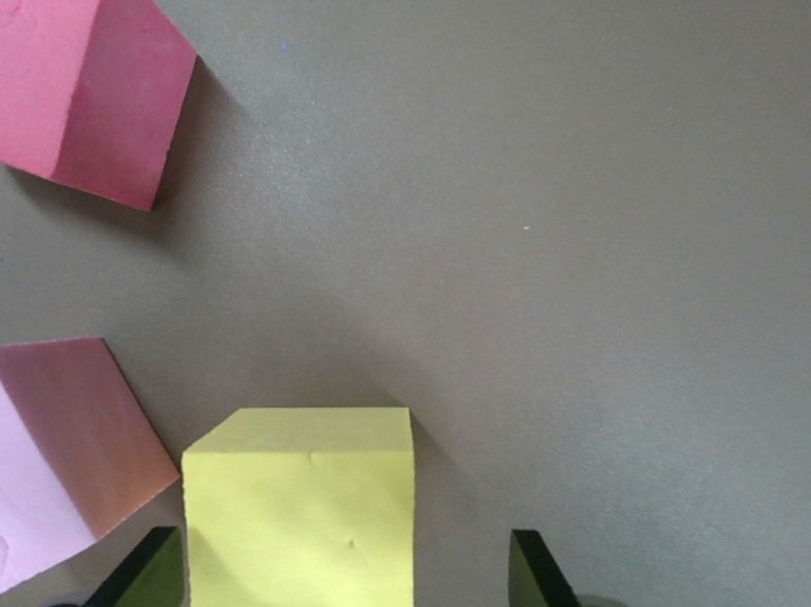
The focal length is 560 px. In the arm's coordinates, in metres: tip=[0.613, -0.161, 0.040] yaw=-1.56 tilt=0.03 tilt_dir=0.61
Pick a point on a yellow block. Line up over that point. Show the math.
Yellow block: at (300, 534)
Going straight down, the gripper lands at: (345, 560)
Gap right in the picture ~ -0.011 m
Gap up in the picture ~ 0.014 m
Picture right, in the arm's axes = (cos(yaw), sin(yaw)) = (cos(-1.56), sin(-1.56)) = (0.011, -1.000)
Picture up, in the arm's axes = (-sin(yaw), cos(yaw)) = (1.000, 0.011)
Move = gap right * picture right + gap up * picture up = -0.011 * (0.011, -1.000) + 0.014 * (1.000, 0.011) = (0.014, 0.011) m
Goal = tip + move = (0.613, -0.161) + (0.014, 0.011) = (0.627, -0.150) m
Distance to move = sqrt(0.014**2 + 0.011**2) = 0.018 m
Lined up to begin with (within 0.02 m)? 0.018 < 0.02, so yes
